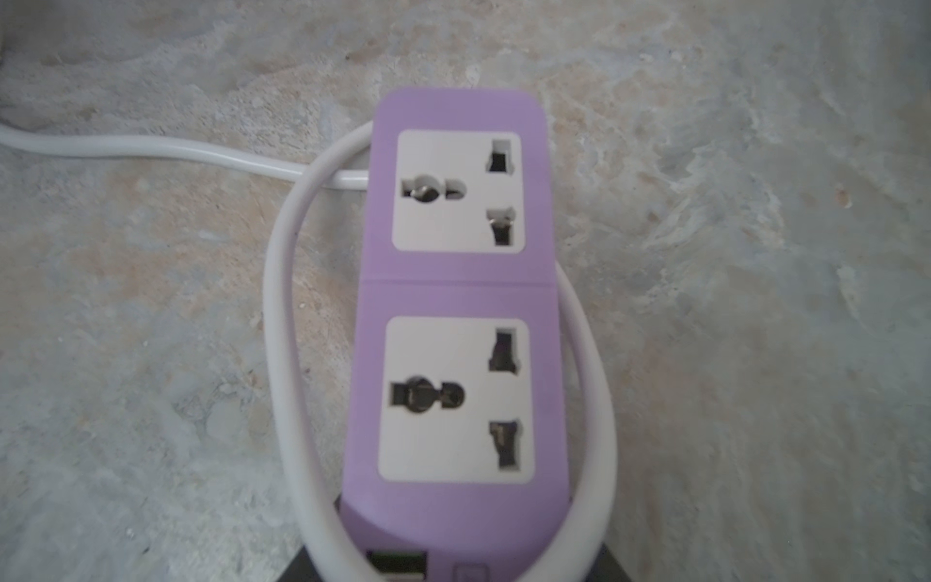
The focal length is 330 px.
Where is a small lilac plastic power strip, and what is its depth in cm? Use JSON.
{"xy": [476, 530], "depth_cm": 6.5}
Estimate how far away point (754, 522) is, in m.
0.106
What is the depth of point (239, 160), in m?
0.138
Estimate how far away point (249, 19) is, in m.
0.164
